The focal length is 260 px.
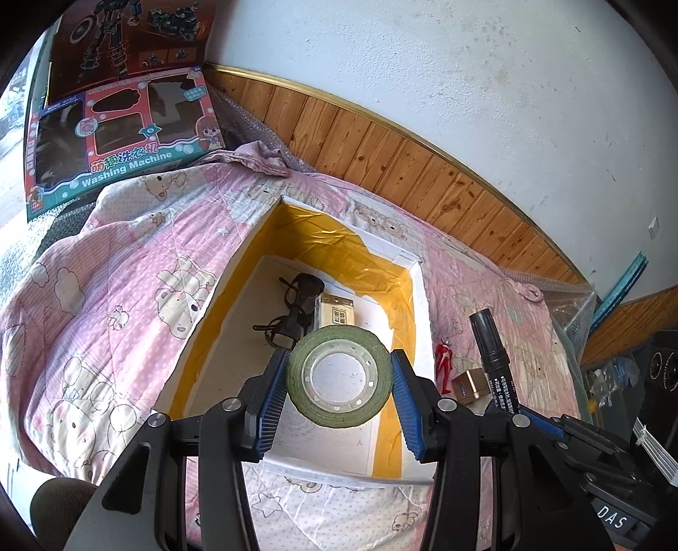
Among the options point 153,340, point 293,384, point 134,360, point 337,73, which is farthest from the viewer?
point 337,73

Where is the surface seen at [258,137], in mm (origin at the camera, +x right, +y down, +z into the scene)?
(-221, -410, 602)

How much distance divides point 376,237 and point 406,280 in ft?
0.267

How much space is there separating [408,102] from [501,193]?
0.378 metres

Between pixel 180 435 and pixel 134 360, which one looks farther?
pixel 134 360

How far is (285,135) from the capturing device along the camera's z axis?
0.620m

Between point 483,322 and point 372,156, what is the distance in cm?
63.3

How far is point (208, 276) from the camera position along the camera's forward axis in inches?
13.67

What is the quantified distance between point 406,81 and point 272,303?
0.603 metres

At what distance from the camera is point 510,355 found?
0.526 meters

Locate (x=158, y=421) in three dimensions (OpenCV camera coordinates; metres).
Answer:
(-0.060, 0.044, 0.062)

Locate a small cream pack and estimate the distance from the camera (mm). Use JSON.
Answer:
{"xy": [337, 312], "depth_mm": 364}

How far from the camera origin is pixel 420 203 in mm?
707

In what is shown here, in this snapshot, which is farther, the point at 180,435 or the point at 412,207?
the point at 412,207

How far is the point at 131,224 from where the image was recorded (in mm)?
311

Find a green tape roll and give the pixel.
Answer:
(339,377)

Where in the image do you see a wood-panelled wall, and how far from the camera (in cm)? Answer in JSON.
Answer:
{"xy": [402, 157], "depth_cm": 62.3}

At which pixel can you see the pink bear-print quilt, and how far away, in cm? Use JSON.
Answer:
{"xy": [127, 297], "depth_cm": 26.5}

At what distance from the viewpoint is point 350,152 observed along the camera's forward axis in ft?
2.086

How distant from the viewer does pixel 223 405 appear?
0.076 metres

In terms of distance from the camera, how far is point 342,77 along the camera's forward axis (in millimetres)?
495
